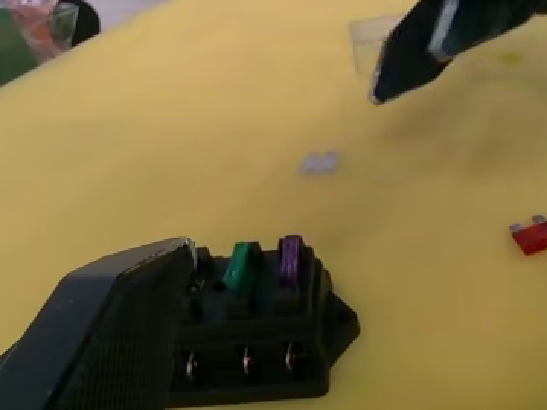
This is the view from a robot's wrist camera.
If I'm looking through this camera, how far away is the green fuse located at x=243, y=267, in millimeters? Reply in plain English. The green fuse located at x=243, y=267 appears at a camera distance of 189 millimeters.
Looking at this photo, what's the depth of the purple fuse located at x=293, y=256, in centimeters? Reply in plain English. The distance between the lens and the purple fuse located at x=293, y=256 is 18.9 centimeters.
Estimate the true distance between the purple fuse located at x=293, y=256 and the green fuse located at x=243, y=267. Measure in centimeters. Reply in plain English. distance from the purple fuse located at x=293, y=256 to the green fuse located at x=243, y=267 is roughly 1.6 centimeters
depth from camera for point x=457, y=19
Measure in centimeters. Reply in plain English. In camera coordinates, point x=457, y=19 has a depth of 21.1 centimeters.
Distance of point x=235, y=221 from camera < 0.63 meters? Yes
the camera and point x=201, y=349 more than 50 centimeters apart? No
